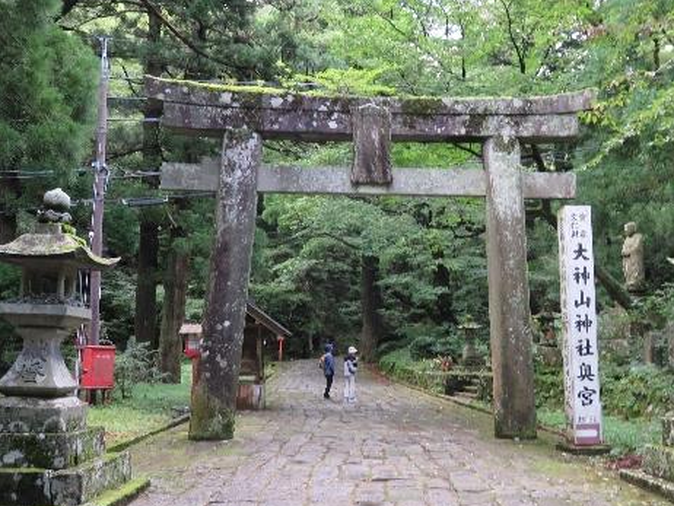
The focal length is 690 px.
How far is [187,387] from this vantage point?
19.8 m

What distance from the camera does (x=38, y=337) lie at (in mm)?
5669

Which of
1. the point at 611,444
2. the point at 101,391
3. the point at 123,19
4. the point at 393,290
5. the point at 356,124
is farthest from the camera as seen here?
the point at 393,290

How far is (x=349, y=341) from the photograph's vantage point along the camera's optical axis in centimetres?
3400

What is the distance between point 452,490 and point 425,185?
16.7 ft

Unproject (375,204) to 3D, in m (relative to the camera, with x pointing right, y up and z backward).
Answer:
(1.14, 1.40, -20.00)

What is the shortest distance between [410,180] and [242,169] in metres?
2.43

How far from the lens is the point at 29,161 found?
11.1 meters

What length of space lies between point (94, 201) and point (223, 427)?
6.28 metres

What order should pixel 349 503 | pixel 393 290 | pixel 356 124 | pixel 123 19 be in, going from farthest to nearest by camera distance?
pixel 393 290 → pixel 123 19 → pixel 356 124 → pixel 349 503

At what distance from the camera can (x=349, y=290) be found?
33.4 meters

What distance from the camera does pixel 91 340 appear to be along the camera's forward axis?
14.0 meters

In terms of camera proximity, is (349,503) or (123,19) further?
(123,19)

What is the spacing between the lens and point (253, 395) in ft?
47.7

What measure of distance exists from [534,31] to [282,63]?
5397mm

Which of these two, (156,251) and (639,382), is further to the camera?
(156,251)

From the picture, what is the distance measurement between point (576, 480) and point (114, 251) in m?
14.8

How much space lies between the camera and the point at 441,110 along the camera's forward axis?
10080 millimetres

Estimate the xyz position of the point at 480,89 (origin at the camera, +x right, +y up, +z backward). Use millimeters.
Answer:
(2757, 3131, -12992)

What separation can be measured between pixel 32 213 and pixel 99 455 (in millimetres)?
8027

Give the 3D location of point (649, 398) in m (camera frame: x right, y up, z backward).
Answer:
(4.91, -2.29, -10.57)

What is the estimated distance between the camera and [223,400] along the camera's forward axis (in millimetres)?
9453

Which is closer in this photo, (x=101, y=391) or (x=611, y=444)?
(x=611, y=444)
